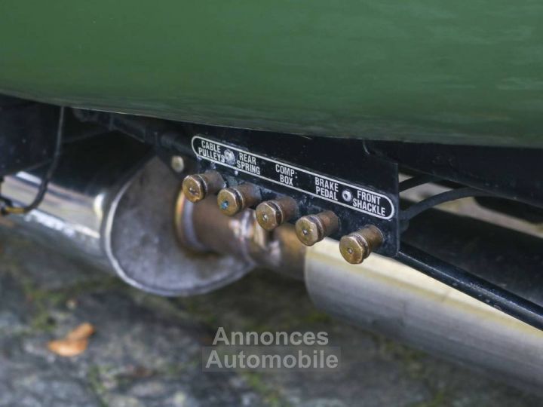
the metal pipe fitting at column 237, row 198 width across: 14 mm
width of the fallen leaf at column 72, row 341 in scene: 21 mm
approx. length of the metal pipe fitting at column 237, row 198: 24 mm
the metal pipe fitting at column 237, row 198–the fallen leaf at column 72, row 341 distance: 455 mm
